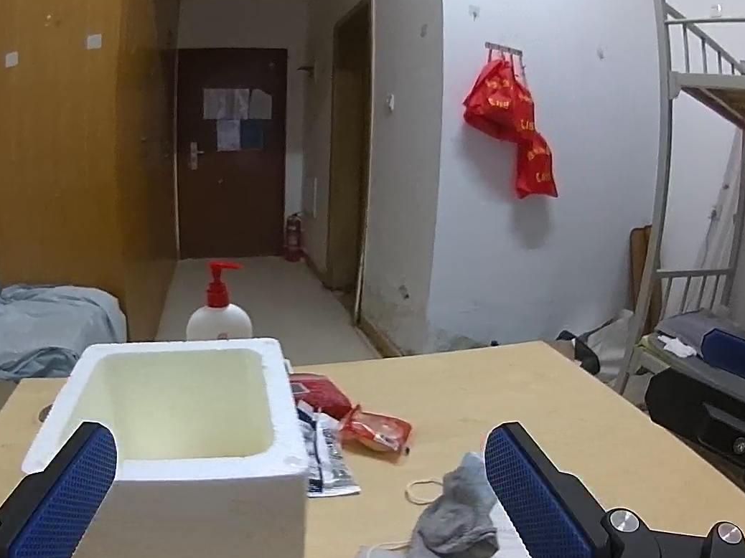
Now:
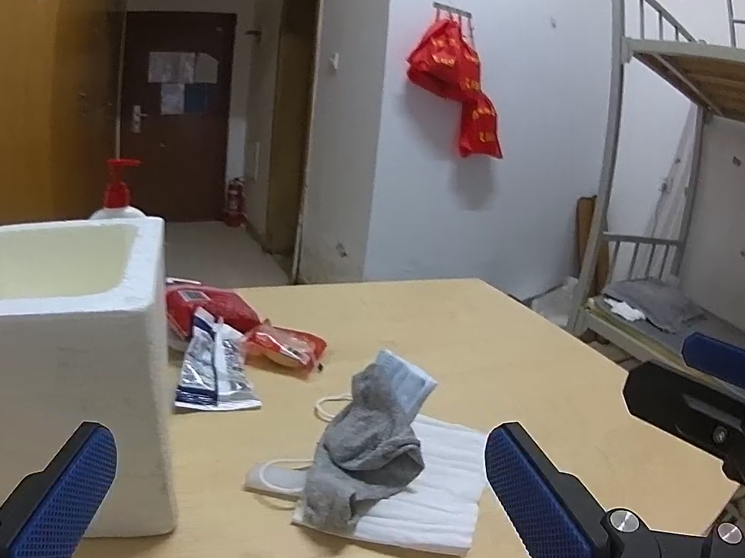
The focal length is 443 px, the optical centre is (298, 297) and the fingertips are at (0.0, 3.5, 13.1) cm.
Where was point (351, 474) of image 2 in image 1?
[441, 556]
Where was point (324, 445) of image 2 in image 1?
[419, 532]
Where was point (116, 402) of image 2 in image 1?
[274, 532]
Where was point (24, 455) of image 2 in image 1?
out of view
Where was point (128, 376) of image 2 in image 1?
[287, 516]
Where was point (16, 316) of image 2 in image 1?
[200, 480]
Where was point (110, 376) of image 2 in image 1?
[272, 516]
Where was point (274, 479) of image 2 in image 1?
out of view
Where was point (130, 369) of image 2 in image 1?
[290, 511]
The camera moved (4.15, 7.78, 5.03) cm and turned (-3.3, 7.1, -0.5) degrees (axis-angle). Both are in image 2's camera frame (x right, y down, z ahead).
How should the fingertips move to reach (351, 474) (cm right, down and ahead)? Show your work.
Same point in image 1: (441, 556)
Lens distortion: too large to triangulate
Depth: about 28.4 cm
Right of the camera: about 3.6 cm
Down from the camera: about 12.1 cm
Offset = (right, down, depth) - fingertips = (3.6, 12.1, 28.4) - (0.0, 3.5, 13.1) = (3.6, 8.6, 15.3) cm
Would the fingertips close on that exact spot? no
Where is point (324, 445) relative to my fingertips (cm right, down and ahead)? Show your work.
Same point in image 1: (419, 532)
Lens distortion: too large to triangulate
Depth: about 30.5 cm
Right of the camera: about 1.8 cm
Down from the camera: about 10.6 cm
Offset = (right, down, depth) - fingertips = (1.8, 10.6, 30.5) - (0.0, 3.5, 13.1) = (1.8, 7.1, 17.4) cm
Would the fingertips close on that exact spot? no
